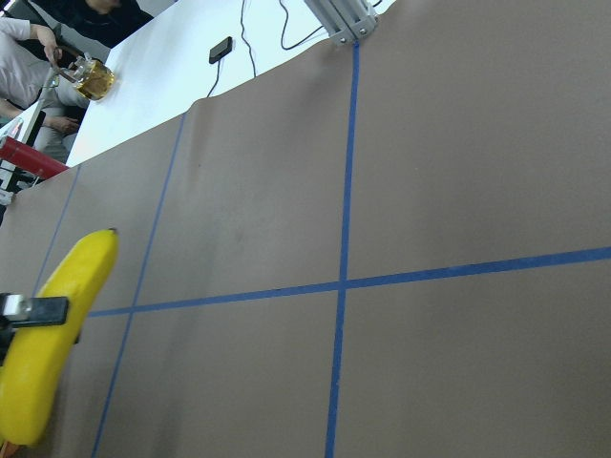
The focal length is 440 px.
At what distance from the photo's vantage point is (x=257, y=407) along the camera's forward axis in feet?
1.620

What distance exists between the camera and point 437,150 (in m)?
0.485

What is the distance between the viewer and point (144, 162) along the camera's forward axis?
0.898 metres

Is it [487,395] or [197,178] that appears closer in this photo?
[487,395]

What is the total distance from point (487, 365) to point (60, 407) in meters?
0.688

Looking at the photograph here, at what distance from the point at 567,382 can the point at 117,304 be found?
66.4 cm

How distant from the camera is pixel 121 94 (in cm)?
141.8

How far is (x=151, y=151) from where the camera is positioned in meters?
0.900

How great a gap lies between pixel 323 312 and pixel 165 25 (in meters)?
1.298

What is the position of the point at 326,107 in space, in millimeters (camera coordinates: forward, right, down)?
(625, 29, -171)

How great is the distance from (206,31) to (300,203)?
2.843 ft

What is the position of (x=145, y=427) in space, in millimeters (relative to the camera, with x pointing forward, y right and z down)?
(589, -214, 269)

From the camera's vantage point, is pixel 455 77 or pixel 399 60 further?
pixel 399 60

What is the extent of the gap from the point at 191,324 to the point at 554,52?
54.6 centimetres

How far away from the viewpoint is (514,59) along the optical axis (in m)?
0.472

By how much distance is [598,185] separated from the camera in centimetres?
37.4

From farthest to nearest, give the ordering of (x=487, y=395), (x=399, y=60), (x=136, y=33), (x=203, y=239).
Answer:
(x=136, y=33) → (x=203, y=239) → (x=399, y=60) → (x=487, y=395)

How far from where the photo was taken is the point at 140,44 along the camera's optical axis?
149.8 centimetres

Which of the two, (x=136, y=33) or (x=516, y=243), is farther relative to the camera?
(x=136, y=33)

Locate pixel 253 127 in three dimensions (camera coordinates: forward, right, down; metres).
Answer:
(0.713, -0.085, -0.162)

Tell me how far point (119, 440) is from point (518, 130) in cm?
63.6

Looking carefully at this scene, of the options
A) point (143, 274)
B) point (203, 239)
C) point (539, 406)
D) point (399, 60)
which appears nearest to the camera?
point (539, 406)

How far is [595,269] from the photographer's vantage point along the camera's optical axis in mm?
351
